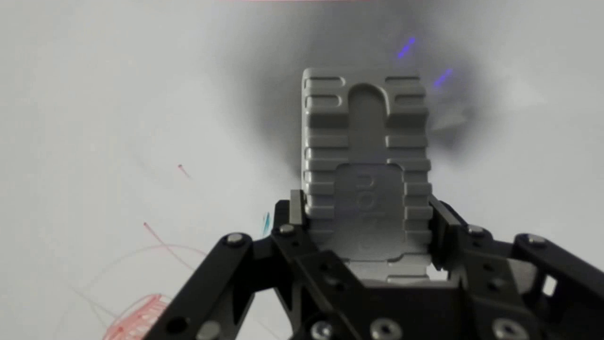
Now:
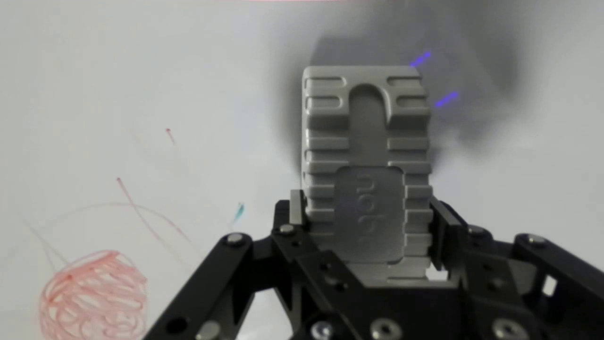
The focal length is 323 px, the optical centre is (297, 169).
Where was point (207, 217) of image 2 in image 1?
hidden
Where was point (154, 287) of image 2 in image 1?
hidden
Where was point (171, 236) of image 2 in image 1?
hidden
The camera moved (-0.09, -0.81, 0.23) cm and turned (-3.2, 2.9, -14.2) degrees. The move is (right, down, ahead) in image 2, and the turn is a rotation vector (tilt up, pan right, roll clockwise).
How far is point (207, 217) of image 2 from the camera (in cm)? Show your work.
In image 1: hidden, so can't triangulate
Depth by eye ≈ 21.4 cm
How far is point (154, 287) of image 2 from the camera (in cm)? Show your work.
In image 1: hidden, so can't triangulate
Depth by eye ≈ 22.5 cm
